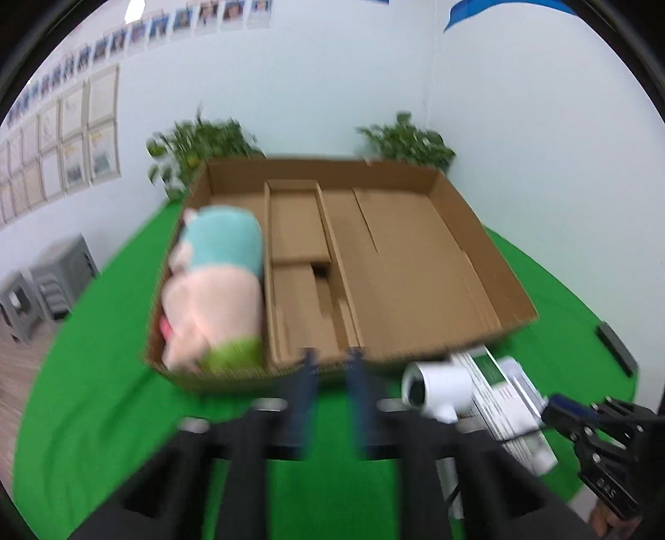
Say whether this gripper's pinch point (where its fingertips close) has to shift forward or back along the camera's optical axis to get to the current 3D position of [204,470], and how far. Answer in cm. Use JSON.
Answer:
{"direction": "back", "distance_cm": 8.0}

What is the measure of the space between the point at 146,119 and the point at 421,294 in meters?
1.159

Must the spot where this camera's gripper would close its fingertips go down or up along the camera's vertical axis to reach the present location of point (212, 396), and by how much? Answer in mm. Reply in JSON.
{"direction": "down", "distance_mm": 72}

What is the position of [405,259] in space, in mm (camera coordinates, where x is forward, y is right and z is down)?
(345, 97, -35)

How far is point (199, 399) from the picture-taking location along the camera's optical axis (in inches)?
7.87

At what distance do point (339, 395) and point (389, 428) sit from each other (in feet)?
0.564

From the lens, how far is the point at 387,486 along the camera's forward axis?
6.11 inches

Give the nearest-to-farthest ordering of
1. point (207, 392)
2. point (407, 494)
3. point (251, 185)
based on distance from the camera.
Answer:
point (407, 494)
point (207, 392)
point (251, 185)

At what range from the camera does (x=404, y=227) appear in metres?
0.385

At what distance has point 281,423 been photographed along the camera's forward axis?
0.071 metres

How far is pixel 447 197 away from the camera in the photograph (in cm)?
41.5

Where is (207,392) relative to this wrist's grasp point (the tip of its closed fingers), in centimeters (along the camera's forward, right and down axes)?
(7.2, -12.0, 6.6)

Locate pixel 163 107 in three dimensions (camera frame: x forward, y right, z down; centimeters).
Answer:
(64.9, -68.5, -70.2)

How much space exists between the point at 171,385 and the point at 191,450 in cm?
20.1

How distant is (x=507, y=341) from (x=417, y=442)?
0.323m

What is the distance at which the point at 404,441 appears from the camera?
0.060m

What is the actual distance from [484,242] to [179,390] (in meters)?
0.443

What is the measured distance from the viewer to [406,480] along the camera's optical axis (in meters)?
0.046

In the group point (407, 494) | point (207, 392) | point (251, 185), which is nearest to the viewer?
point (407, 494)

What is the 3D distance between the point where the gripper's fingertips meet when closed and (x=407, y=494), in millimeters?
91

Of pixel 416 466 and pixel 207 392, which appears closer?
pixel 416 466

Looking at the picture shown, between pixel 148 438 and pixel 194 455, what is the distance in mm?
186

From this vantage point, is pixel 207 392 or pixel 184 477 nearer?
pixel 184 477

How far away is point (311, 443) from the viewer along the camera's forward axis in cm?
18.5

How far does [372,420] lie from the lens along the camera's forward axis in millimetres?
71

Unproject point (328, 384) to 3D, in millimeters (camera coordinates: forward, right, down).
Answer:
(235, -7, 97)

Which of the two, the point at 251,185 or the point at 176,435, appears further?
the point at 251,185
